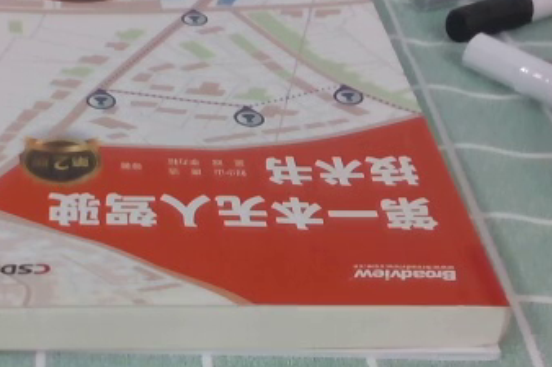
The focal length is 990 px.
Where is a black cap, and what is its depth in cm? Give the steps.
Position in the image: (508, 10)
Endpoints: (447, 28), (533, 4)
Size in the image = √((533 - 447)² + (28 - 4)²) = 89 px
True size ≈ 4.0 cm
Distance = focal length × true size / size in the image = 990 × 4.0 / 89 = 44.5 cm
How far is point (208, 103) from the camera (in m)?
0.37
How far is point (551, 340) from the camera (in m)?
0.30
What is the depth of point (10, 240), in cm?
31.2
